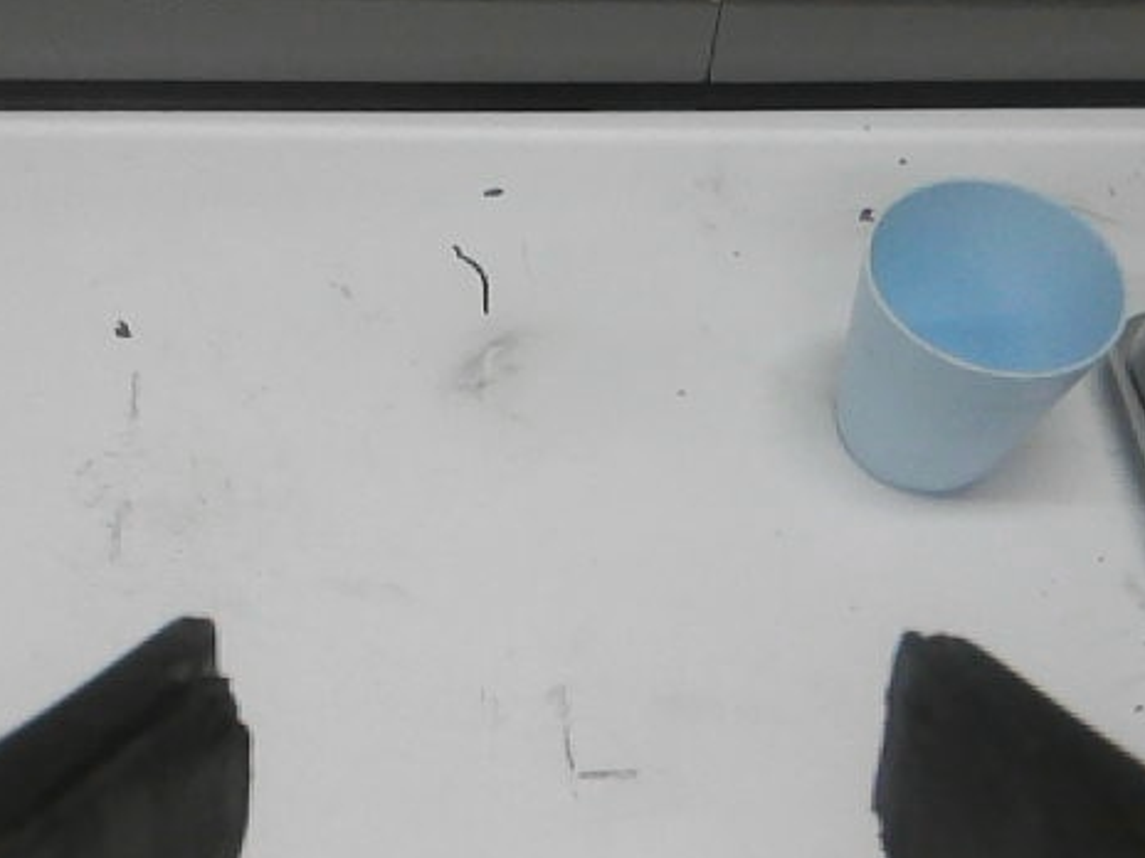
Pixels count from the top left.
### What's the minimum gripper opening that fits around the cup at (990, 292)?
9.8cm

